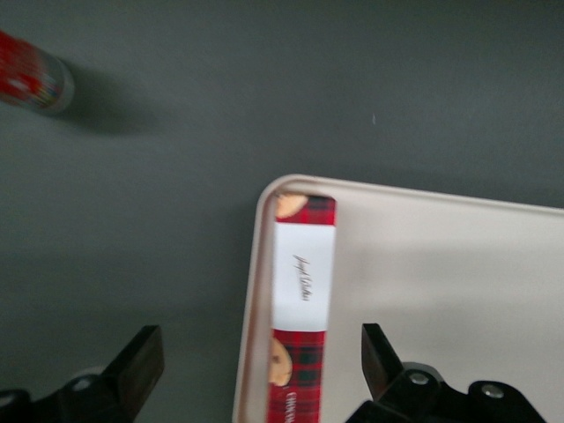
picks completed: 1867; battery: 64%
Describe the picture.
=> A gripper's black fingers are over a dark grey surface with a pale tray holding a red plaid package, while a red and clear container lies partly in view at the upper left.
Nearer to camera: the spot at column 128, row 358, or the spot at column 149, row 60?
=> The spot at column 128, row 358.
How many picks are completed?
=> 1867 picks are completed.
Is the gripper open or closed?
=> The gripper is open, with its two black fingers apart.
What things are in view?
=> In view are a pale tray, a red plaid package with a white label, part of a red and clear container, and two black gripper fingers.
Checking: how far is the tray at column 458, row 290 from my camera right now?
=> 28.4 cm.
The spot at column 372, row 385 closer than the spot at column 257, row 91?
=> Yep.
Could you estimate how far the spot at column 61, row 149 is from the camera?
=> 26.6 cm.
